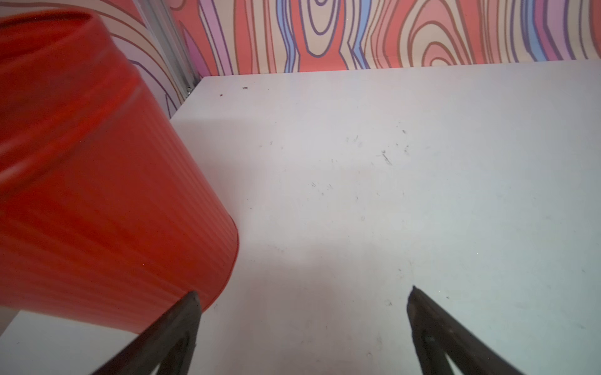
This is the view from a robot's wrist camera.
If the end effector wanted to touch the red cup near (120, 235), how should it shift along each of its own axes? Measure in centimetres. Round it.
left: 7cm, then up: 3cm, then forward: 1cm

